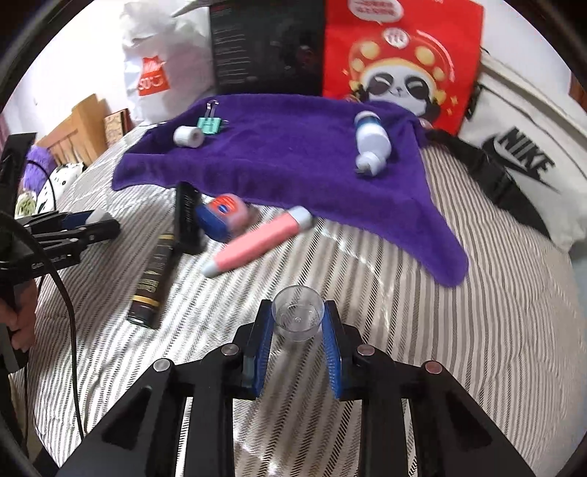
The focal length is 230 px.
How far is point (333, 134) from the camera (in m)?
0.26
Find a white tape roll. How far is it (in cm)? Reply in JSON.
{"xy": [186, 136], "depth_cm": 23.3}
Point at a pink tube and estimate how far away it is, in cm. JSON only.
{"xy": [251, 246], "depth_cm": 14.9}
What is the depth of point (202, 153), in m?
0.24
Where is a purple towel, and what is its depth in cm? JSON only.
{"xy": [286, 151], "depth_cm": 23.4}
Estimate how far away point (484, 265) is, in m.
0.15
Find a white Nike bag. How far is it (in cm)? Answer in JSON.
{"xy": [153, 88], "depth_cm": 27.2}
